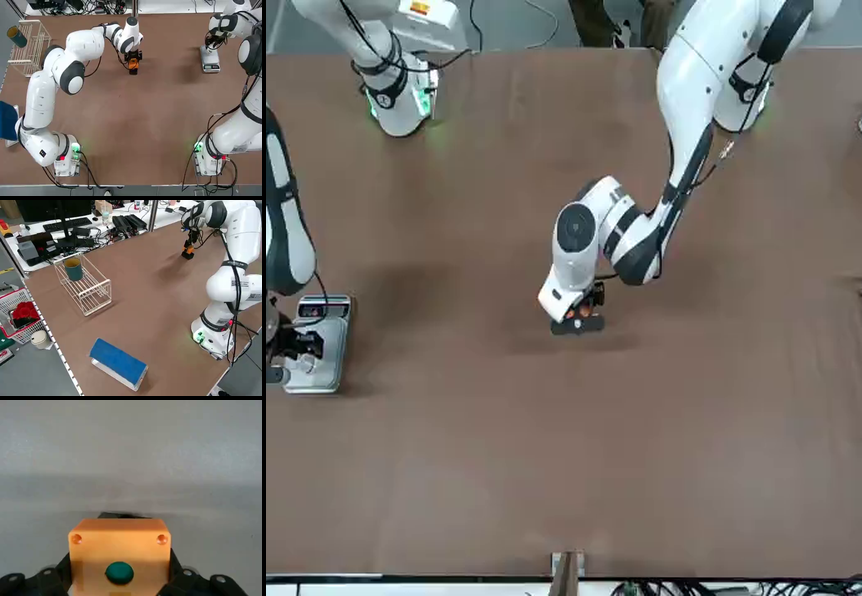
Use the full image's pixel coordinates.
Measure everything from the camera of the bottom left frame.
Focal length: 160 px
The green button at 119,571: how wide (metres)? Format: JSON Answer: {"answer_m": 0.022}
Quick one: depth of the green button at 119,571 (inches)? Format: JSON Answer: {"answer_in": 4.7}
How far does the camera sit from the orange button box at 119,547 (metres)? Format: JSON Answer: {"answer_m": 0.116}
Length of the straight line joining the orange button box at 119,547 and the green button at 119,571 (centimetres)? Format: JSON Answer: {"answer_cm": 2.0}
